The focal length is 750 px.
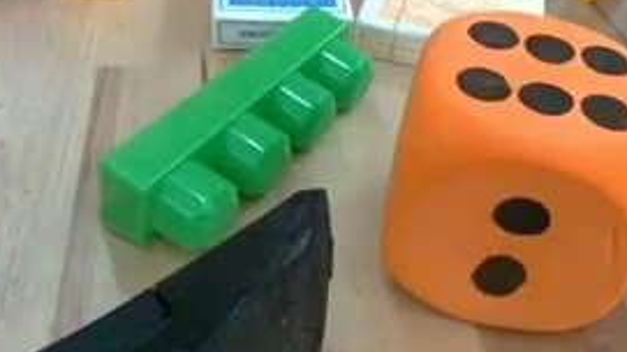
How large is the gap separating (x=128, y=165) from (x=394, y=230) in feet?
0.30

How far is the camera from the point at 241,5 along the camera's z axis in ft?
1.18

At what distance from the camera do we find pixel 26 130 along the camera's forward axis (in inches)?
12.51

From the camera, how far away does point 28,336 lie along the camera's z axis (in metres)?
0.25

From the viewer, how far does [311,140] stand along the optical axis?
312mm

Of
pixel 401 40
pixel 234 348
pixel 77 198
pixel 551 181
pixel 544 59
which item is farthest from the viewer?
pixel 401 40

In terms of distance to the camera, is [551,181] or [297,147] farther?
[297,147]

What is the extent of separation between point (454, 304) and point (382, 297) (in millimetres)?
27

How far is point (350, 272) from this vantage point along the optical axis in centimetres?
27.5

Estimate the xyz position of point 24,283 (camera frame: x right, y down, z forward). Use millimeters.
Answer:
(-91, 34, 266)

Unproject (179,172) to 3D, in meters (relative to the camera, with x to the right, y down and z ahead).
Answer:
(-0.044, -0.002, 0.268)

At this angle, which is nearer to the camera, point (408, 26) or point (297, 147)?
point (297, 147)

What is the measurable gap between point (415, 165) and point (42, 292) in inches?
5.05

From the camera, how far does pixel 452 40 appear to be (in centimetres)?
23.8

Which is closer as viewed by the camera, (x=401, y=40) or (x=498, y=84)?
(x=498, y=84)

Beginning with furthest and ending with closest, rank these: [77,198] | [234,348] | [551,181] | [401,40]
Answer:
[401,40], [77,198], [551,181], [234,348]

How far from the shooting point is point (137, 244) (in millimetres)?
276

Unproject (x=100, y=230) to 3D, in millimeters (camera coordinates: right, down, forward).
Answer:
(-72, 18, 283)

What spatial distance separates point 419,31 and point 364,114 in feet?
0.18

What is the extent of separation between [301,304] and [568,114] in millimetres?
146

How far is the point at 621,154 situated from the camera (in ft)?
0.67

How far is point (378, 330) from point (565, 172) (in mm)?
89

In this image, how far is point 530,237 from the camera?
0.22 metres
